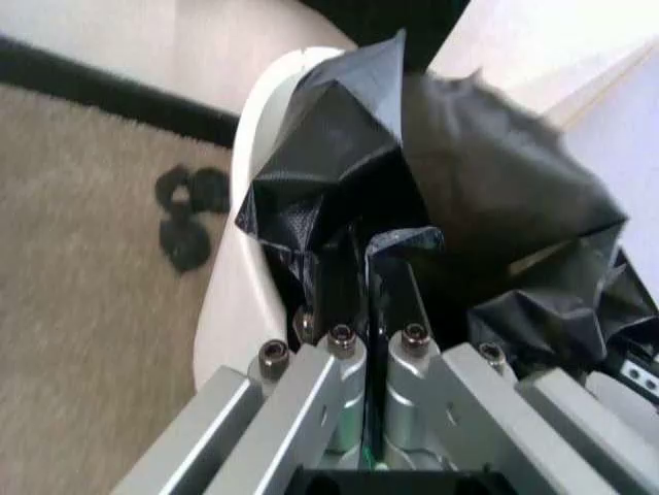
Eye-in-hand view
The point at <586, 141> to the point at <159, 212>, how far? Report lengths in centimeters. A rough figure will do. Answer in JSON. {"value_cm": 73}
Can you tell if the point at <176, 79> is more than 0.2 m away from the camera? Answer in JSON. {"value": true}
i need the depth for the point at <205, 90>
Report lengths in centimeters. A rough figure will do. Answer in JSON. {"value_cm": 46}
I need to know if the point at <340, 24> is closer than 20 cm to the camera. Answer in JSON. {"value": false}
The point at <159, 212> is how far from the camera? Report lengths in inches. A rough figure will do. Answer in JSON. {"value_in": 17}
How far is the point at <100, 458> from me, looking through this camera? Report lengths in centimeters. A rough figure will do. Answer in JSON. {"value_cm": 31}
